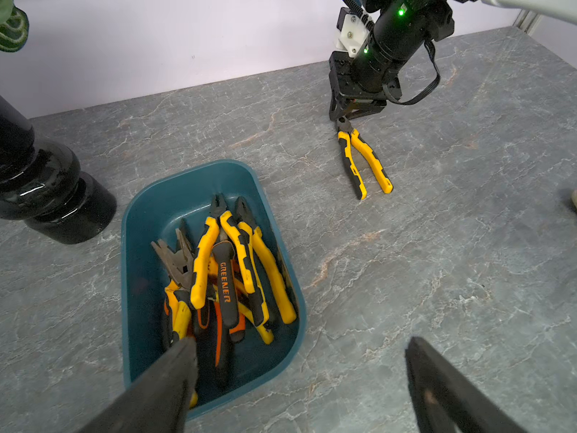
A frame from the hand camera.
- sensor-to-spot at pixel <430, 172> distance: 366 mm
- the spot at pixel <19, 349> depth estimate: 296 mm
- d(the spot at pixel <412, 375>, the spot at pixel <19, 349>): 426 mm
- foreground pick, the spot at pixel <551, 138> vs the spot at pixel <382, 265>: the spot at pixel <382, 265>
- sensor-to-spot at pixel <493, 182> distance: 349 mm
- further back: the spot at pixel <412, 410> or the spot at pixel <412, 375>: the spot at pixel <412, 410>
- straight-line distance the spot at pixel <493, 182> to the spot at pixel <430, 172>: 89 mm
